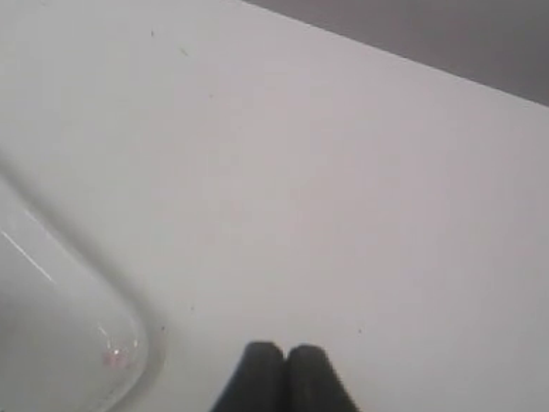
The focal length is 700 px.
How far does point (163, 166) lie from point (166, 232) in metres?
0.046

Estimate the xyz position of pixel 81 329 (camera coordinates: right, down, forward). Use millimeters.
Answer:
(-94, 60, 341)

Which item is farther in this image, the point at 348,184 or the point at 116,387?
the point at 348,184

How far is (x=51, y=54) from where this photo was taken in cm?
44.5

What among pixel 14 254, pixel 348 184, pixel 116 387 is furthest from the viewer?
pixel 348 184

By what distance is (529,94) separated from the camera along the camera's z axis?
3.346ft

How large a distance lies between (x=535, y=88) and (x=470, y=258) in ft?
2.223

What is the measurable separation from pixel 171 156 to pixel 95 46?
101 mm

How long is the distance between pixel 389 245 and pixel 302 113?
0.357ft

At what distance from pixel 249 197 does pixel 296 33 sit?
15.4 centimetres

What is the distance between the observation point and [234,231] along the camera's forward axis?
0.393 metres

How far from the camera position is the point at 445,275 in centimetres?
40.4

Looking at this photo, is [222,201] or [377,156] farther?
[377,156]

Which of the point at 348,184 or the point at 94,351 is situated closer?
the point at 94,351

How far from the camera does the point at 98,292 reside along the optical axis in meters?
0.348

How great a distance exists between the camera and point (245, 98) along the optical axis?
45.5cm

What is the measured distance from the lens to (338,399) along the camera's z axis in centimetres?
9.7

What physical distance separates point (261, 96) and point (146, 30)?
0.301 feet

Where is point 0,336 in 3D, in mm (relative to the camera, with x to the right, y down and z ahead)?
(-129, 61, 331)

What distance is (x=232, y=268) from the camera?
0.379m

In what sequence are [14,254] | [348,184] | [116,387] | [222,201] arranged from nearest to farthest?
[116,387] < [14,254] < [222,201] < [348,184]

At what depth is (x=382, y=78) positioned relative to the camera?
492mm

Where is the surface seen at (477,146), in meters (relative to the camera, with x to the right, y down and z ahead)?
(0.137, -0.040, 0.470)
